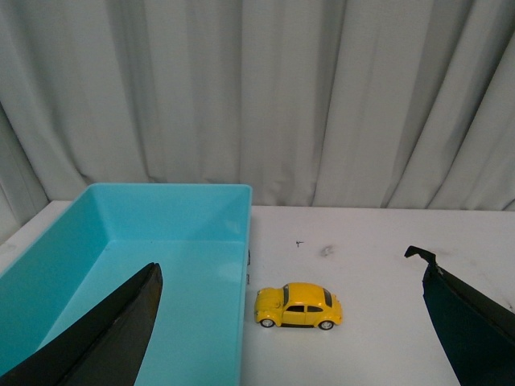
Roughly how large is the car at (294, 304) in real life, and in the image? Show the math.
Actual size ≈ 10.2 cm
Opposite edges: (255, 304), (341, 306)
Apparent size = √((341 - 255)² + (306 - 304)²) = 86 px
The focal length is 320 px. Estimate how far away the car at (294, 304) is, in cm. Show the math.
Distance from the camera = focal length · actual size / apparent size = 320 · 10.2 / 86 = 38.0 cm
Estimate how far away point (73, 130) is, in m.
0.532
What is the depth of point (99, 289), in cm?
42.8
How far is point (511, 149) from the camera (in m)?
0.521
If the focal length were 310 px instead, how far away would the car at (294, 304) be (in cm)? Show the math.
Distance from the camera = focal length · actual size / apparent size = 310 · 10.2 / 86 = 36.8 cm
